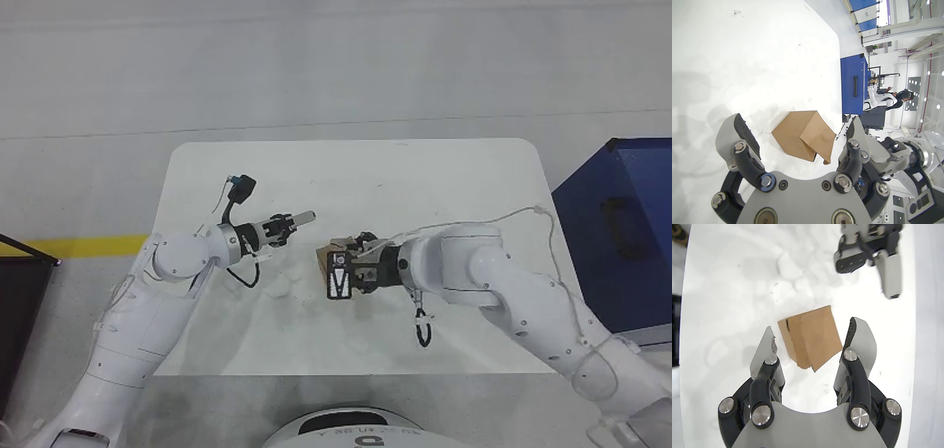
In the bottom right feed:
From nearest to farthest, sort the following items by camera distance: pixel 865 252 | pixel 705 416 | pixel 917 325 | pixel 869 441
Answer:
pixel 869 441 < pixel 865 252 < pixel 705 416 < pixel 917 325

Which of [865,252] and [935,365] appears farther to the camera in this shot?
[935,365]

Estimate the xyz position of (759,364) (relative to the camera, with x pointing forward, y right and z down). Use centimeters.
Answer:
(9.3, -3.2, 1.9)

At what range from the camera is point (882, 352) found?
36.6 cm

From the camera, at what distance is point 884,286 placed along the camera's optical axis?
14.1 cm

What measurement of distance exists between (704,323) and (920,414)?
6.614 ft

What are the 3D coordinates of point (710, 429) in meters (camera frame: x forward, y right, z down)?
(0.250, -0.171, 0.163)

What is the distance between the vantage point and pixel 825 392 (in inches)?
12.45

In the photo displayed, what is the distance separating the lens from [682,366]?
23.4 cm

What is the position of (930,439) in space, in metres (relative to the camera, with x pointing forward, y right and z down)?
(1.506, 1.456, 1.254)

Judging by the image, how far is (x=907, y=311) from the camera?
392mm

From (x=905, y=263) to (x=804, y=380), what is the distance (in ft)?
1.535

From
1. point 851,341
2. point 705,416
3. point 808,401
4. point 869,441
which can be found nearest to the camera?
point 869,441

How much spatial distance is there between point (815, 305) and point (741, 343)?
164mm

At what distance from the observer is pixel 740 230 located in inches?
9.81

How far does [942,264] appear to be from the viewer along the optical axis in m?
1.458

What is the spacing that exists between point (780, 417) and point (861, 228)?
0.175 meters

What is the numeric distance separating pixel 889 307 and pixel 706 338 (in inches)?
17.08

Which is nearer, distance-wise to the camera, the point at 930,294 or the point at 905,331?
the point at 905,331

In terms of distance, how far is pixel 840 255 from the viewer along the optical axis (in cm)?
20.8

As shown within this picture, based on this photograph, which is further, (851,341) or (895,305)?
(895,305)

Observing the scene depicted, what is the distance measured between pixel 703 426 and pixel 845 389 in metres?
0.290

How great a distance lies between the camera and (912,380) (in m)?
0.407
